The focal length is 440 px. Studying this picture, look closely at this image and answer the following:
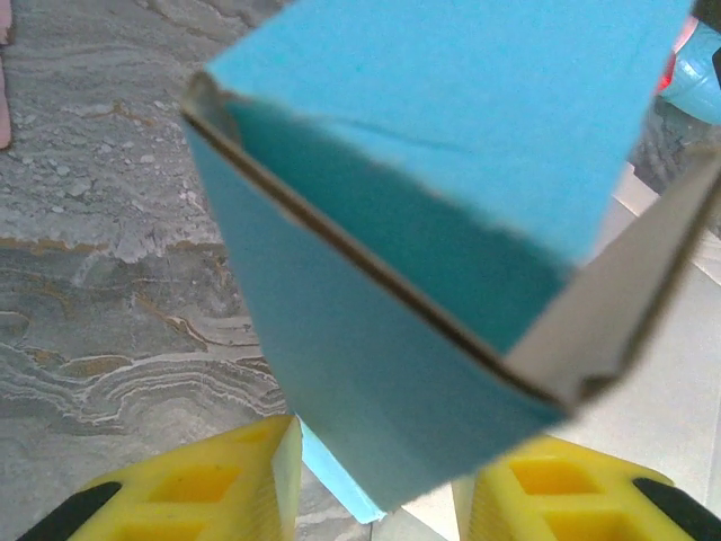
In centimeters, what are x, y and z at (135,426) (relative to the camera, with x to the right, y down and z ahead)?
(-6.5, 4.4, 12.3)

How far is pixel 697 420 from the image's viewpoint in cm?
20.9

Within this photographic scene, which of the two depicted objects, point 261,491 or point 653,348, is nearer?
point 261,491

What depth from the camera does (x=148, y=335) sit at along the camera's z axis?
13.2 cm

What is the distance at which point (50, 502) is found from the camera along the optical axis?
0.111 metres

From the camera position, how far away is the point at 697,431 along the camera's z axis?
0.207m

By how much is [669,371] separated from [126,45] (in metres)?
0.274

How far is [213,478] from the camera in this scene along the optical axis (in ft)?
0.235

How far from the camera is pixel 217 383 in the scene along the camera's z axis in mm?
135

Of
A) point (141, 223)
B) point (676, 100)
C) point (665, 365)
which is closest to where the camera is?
point (141, 223)

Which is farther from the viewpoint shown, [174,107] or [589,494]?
[174,107]

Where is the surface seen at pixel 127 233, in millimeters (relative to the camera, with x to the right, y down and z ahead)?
(-75, -12, 139)

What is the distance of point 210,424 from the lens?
0.130 m

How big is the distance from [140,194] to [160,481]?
10.6 cm

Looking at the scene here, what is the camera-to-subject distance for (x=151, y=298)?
5.32 inches

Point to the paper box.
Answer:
[452, 169]

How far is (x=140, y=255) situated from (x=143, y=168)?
0.101ft

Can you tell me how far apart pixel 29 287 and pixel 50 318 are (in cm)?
1.1
